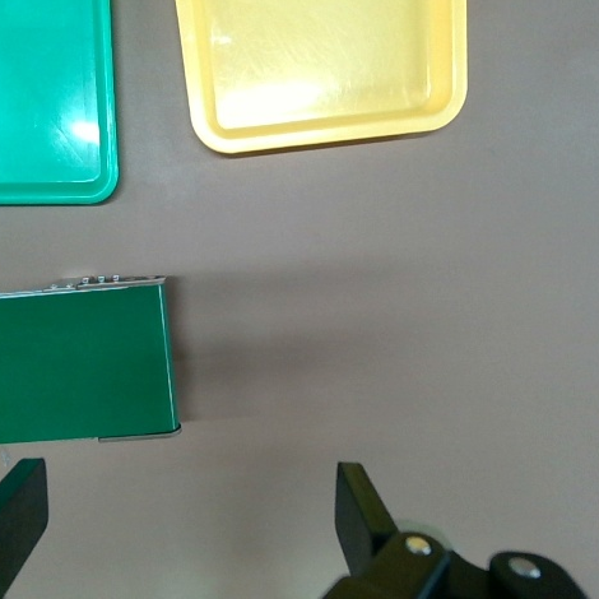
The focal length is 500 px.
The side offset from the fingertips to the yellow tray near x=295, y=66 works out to 8 cm right.
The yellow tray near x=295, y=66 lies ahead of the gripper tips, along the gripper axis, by 35 cm.
